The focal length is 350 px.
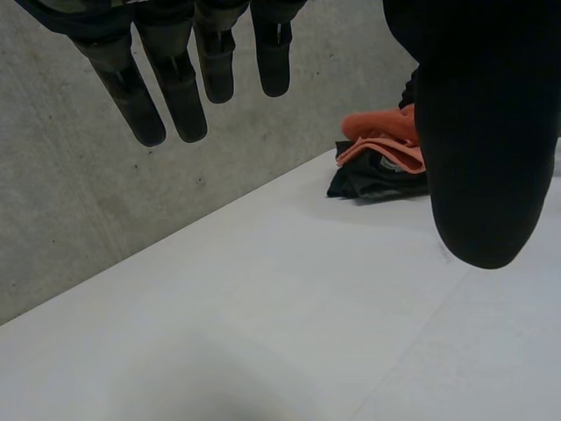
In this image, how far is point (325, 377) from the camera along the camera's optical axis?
28.1cm

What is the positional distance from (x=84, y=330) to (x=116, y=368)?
0.125 m

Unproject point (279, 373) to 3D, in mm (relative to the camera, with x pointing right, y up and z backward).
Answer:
(-2, -139, -298)

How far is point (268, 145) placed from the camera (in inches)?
33.44

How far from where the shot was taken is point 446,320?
301 mm

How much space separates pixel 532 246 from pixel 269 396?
30.8 centimetres

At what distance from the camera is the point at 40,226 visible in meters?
0.566

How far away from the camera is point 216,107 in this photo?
2.446 feet

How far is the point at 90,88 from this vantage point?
0.587m

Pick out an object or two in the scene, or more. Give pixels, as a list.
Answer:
- towel (386, 141)

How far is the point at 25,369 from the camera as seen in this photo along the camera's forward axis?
1.341ft

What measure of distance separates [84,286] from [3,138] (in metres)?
0.266

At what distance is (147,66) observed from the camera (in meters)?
0.640

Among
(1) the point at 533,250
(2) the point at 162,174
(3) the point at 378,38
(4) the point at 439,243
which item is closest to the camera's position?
(1) the point at 533,250

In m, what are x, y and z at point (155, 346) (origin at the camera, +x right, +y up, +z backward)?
(-0.139, -0.147, -0.379)

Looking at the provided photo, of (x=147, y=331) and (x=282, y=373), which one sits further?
(x=147, y=331)

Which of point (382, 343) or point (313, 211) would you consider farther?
point (313, 211)

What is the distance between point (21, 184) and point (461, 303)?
0.635m
